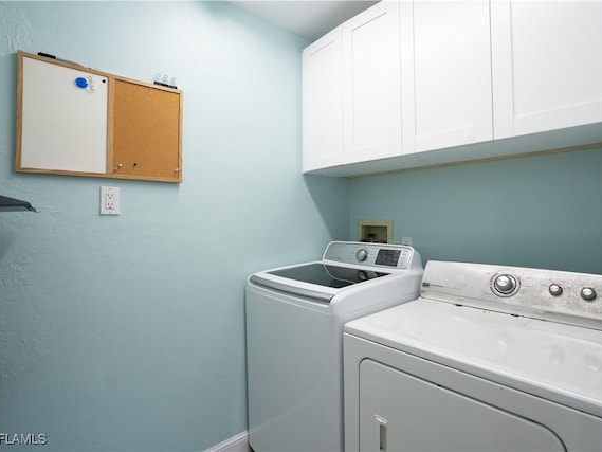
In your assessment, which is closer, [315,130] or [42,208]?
[42,208]

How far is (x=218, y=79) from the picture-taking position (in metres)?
1.71

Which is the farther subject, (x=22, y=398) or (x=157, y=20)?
(x=157, y=20)

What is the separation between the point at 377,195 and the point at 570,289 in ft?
4.06

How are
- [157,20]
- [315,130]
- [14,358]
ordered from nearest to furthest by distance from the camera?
[14,358] < [157,20] < [315,130]

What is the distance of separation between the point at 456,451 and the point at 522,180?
4.11 ft

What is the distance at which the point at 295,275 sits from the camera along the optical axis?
1819 millimetres

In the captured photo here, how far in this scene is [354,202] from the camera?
7.70 feet

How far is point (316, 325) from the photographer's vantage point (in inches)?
50.8

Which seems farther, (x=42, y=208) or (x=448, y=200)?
(x=448, y=200)

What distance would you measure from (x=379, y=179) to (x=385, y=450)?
157 cm

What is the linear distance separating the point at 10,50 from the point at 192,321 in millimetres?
1343

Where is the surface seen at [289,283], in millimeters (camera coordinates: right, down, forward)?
(-53, 271, 1482)

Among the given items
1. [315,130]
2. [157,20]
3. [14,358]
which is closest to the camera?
[14,358]

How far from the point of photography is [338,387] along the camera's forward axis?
3.96ft

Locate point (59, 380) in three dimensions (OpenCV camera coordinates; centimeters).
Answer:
(-99, 64, 132)

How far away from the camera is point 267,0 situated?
1.73 meters

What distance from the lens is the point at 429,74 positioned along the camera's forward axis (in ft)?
4.45

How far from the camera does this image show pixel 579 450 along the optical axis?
68 cm

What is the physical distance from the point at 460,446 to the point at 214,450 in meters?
1.37

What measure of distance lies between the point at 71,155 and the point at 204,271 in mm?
776

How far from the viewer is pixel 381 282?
1.39 metres

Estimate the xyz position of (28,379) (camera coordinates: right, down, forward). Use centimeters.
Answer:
(-107, 60, 126)
